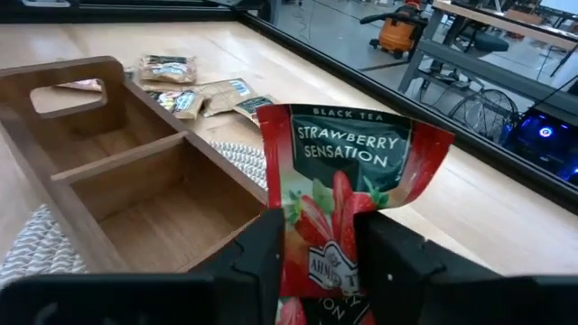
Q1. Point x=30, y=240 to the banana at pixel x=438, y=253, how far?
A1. banana not visible

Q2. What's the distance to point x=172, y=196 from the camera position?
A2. ~19.4 cm

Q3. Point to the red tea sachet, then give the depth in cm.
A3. x=348, y=194, 8.7 cm

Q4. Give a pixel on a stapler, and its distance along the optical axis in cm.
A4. stapler not found

